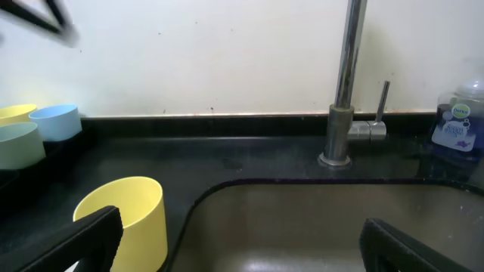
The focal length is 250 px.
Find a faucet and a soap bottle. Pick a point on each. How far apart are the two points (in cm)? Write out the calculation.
Faucet: at (345, 129), depth ≈ 39.4 cm
Soap bottle: at (457, 128), depth ≈ 42.4 cm
Difference in the image plane ≈ 20.9 cm
Depth difference = 42.4 − 39.4 = 3.0 cm
Distance = √(difference in the image plane² + depth difference²) = √(20.9² + 3.0²) = 21.1 cm
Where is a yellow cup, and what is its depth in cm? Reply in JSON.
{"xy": [133, 193], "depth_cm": 27.3}
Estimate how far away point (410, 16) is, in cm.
43.1
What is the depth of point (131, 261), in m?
0.223
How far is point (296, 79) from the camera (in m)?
0.480
